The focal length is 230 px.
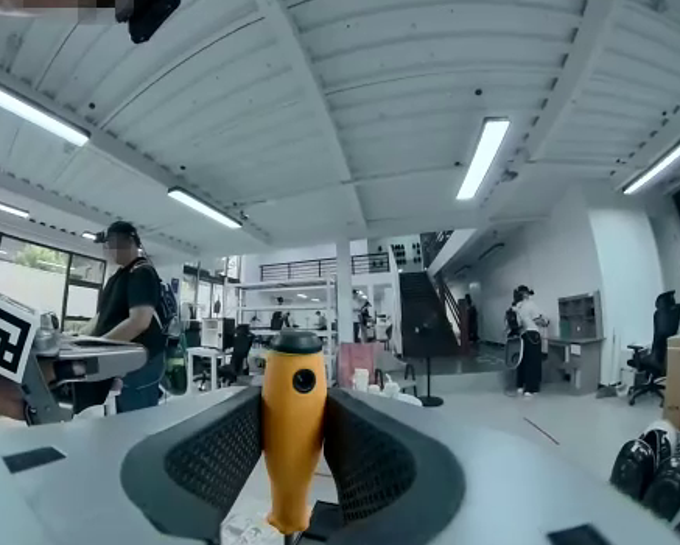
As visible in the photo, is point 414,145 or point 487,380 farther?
point 487,380

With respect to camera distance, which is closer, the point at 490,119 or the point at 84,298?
the point at 490,119

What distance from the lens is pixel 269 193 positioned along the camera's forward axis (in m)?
3.135

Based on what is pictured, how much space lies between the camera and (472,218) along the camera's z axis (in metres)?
3.839

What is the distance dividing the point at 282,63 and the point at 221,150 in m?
1.198

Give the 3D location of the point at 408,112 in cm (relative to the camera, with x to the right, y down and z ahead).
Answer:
(65.8, -141.5, 191.2)

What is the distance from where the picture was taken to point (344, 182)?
103.64 inches

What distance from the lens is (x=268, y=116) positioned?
1821 millimetres

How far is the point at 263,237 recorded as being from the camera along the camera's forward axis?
4.592m

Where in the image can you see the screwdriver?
(290, 419)

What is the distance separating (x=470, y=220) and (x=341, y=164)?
2691mm

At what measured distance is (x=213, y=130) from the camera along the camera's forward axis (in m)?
1.856

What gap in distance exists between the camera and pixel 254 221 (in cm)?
406.4

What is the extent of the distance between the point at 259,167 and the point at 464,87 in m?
2.213

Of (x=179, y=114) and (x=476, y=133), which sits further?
(x=476, y=133)

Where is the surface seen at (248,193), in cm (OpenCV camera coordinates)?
(-127.1, -113.2, 308.4)

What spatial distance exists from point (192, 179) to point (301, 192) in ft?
4.727

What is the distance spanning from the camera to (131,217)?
3.260m
